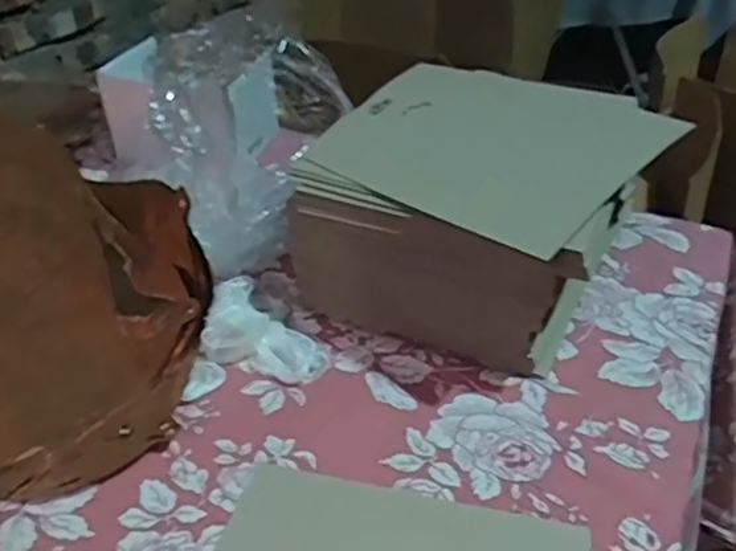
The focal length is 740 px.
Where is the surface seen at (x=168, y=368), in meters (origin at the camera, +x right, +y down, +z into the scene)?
(-0.111, 0.052, 0.414)

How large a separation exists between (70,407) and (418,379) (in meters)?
0.192

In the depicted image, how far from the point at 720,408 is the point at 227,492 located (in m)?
0.465

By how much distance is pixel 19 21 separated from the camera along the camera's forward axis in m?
1.168

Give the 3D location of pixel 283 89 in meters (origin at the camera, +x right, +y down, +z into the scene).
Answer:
(-0.062, -0.138, 0.551)

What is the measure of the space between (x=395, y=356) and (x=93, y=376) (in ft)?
0.563

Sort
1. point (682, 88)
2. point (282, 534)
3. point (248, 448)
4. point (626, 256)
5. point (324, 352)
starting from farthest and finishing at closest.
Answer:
point (682, 88) → point (626, 256) → point (324, 352) → point (248, 448) → point (282, 534)

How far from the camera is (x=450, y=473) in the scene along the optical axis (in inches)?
14.58

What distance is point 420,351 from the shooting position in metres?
0.438

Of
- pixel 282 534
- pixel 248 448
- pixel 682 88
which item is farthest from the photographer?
pixel 682 88

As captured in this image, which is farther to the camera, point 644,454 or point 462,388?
point 462,388

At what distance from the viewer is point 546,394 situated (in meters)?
0.412

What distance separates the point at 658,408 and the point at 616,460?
46 mm

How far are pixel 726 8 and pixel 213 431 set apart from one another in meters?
2.420

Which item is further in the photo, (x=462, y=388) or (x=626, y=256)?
(x=626, y=256)

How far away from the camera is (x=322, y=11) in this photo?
1.835 m

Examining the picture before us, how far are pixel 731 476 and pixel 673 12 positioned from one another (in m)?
1.903

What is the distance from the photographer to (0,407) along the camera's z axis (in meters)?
0.407

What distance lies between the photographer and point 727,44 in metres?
1.644

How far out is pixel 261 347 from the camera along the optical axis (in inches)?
17.13

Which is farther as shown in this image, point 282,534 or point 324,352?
point 324,352

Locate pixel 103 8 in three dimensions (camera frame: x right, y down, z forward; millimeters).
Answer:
(-467, -472, 1313)

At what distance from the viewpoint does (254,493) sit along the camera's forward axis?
0.362 meters
